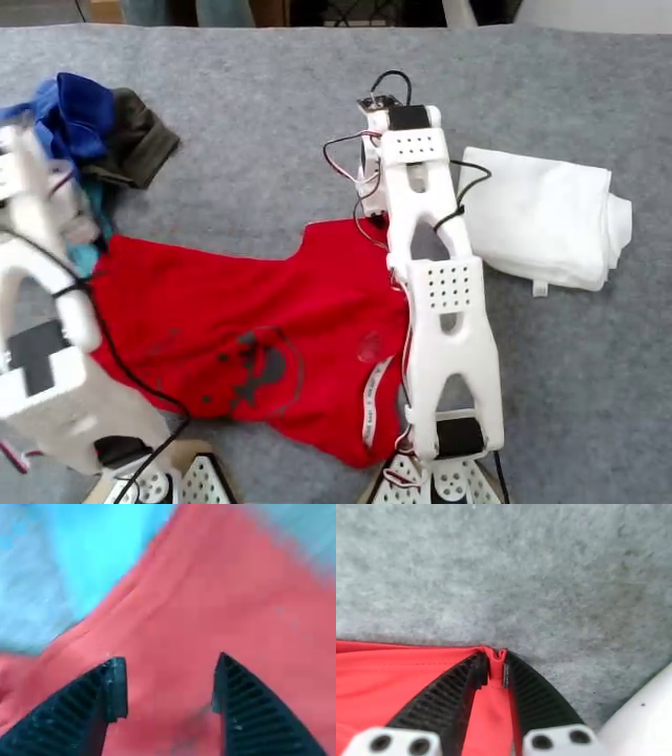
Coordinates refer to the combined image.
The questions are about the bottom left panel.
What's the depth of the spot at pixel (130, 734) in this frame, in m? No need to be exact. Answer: 0.23 metres
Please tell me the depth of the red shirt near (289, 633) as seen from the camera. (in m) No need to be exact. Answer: 0.21 metres
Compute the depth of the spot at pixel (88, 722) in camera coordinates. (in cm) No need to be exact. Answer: 10 centimetres
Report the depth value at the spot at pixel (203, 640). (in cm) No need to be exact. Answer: 20 centimetres
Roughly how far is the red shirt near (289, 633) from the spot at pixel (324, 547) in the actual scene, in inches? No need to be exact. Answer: 2 inches
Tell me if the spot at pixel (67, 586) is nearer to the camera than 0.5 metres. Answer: yes
